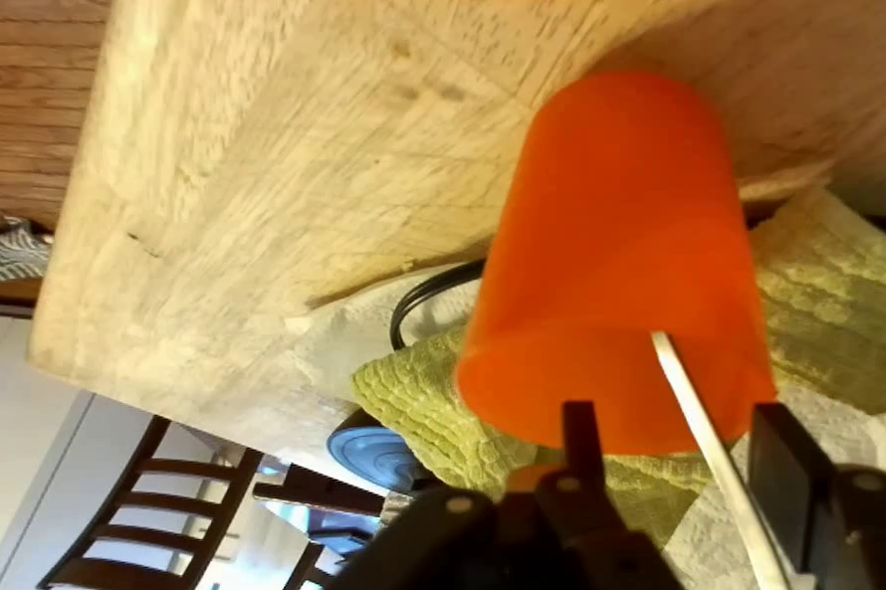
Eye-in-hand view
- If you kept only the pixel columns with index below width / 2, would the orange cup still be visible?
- no
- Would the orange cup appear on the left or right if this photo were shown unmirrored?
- right
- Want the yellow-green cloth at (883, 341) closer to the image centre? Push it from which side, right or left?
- right
